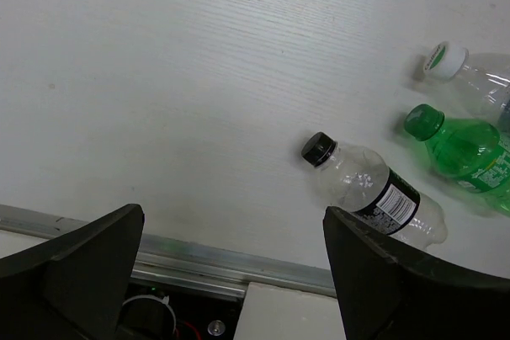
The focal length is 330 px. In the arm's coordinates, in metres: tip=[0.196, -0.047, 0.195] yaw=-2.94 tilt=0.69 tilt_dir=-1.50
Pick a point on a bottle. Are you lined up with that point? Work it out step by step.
Bottle: pixel (357, 181)
Spot straight below the gripper: (221, 155)
Offset right in the picture ≈ 0.124 m
Offset up in the picture ≈ -0.020 m
Picture right, in the arm's axes = (cos(yaw), sin(yaw)) = (cos(-2.94), sin(-2.94)) = (-0.980, -0.200)
Picture up, in the arm's axes = (-sin(yaw), cos(yaw)) = (0.200, -0.980)
Move = offset right × picture right + offset up × picture up = 0.124 × (-0.980, -0.200) + (-0.020) × (0.200, -0.980) = (-0.126, -0.005) m
Target = tip + move = (0.196, -0.047) + (-0.126, -0.005) = (0.070, -0.052) m
Length of the move = √((-0.126)² + (-0.005)²) = 0.126 m
Lined up (within 0.02 m)? 0.126 ≥ 0.02, so no
